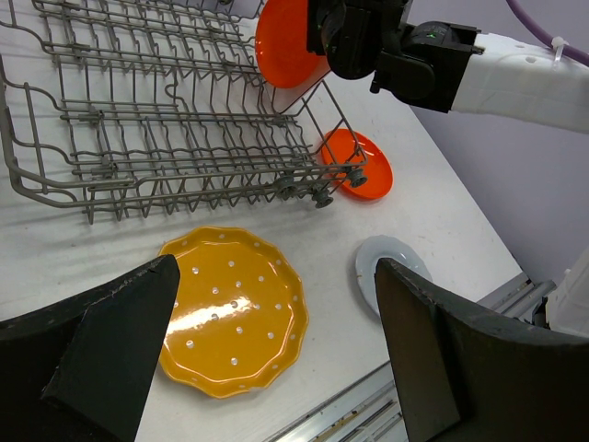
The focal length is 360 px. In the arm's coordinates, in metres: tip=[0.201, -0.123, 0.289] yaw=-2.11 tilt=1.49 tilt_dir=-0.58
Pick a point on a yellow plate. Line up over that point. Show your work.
Yellow plate: pixel (240, 318)
Where the gripper would land: (157, 380)
Error right in the image ~ 0.078 m
Error up in the image ~ 0.075 m
Image right, in the arm's axes = (cos(yaw), sin(yaw)) = (cos(-2.11), sin(-2.11)) = (-0.513, -0.858)
Image up, in the arm's axes = (-sin(yaw), cos(yaw)) = (0.858, -0.513)
Move = error right * image right + error up * image up = 0.078 * (-0.513, -0.858) + 0.075 * (0.858, -0.513) = (0.024, -0.105) m
Goal = tip + move = (0.201, -0.123) + (0.024, -0.105) = (0.225, -0.228) m
Length of the move = sqrt(0.024**2 + (-0.105)**2) = 0.108 m
Lined up before the move (within 0.02 m)? 0.108 >= 0.02, so no
